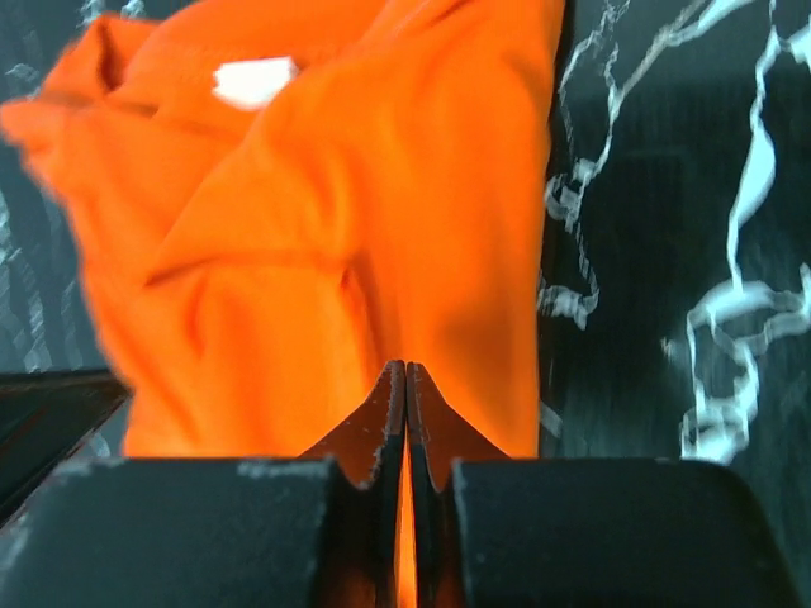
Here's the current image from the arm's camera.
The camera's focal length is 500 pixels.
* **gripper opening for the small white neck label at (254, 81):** 1.5 cm
